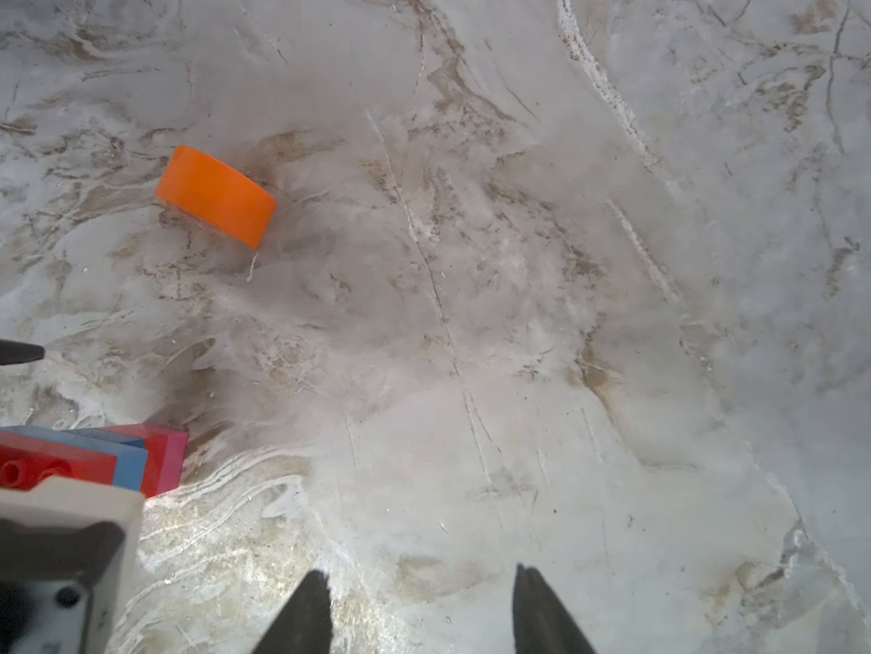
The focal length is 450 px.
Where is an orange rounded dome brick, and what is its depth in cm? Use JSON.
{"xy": [207, 188], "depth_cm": 24.9}
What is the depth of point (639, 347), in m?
0.26
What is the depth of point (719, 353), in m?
0.26
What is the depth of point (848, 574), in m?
0.24
